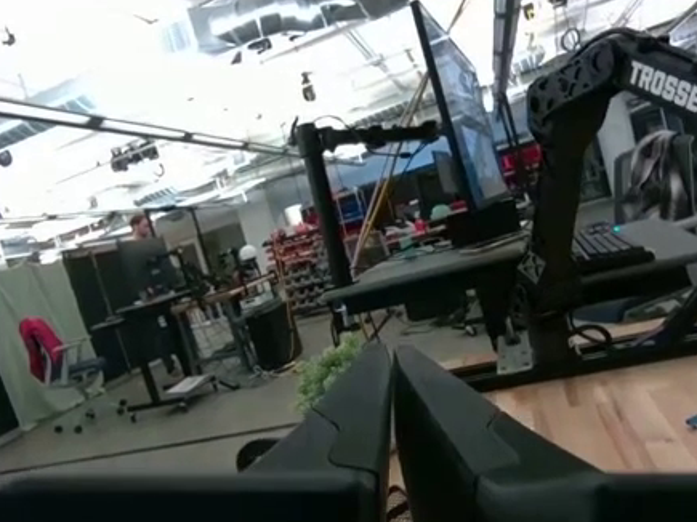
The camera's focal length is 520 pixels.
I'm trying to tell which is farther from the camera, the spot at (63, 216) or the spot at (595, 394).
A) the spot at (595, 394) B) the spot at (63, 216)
B)
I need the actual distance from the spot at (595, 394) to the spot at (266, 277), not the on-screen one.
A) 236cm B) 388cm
B)
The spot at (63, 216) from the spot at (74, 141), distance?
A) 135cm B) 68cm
B)
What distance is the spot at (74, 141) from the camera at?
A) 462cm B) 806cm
A)
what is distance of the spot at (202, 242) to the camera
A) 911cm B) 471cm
B)
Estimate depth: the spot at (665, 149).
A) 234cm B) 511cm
A)
